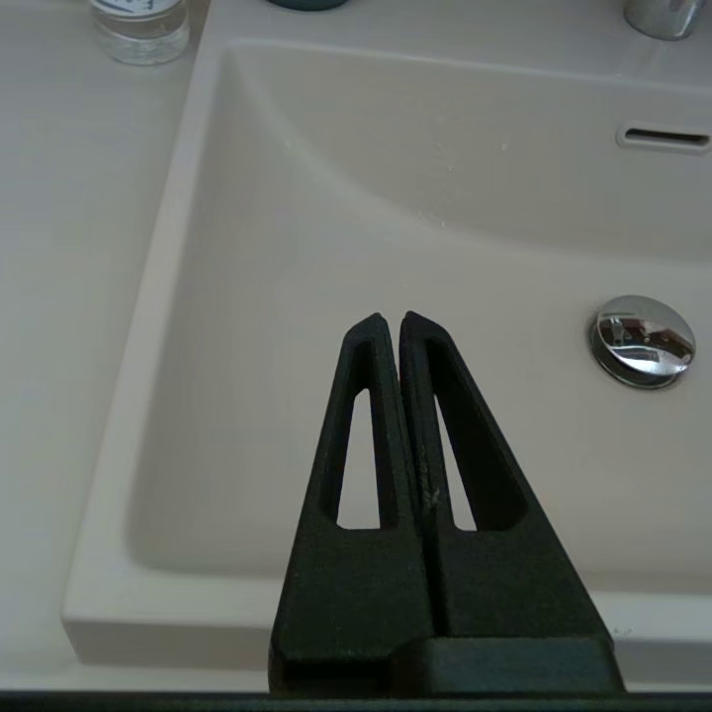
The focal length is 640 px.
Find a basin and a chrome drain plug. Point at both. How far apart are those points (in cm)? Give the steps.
Basin: pixel (412, 171), depth ≈ 45.0 cm
Chrome drain plug: pixel (641, 337), depth ≈ 43.7 cm
Offset in the image plane ≈ 19.5 cm
Depth offset = 45.0 - 43.7 = 1.3 cm
Distance = √(offset in the image plane² + depth offset²) = √(19.5² + 1.3²) = 19.5 cm
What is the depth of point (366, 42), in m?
0.405
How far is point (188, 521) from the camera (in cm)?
29.8
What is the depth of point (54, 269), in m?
0.370
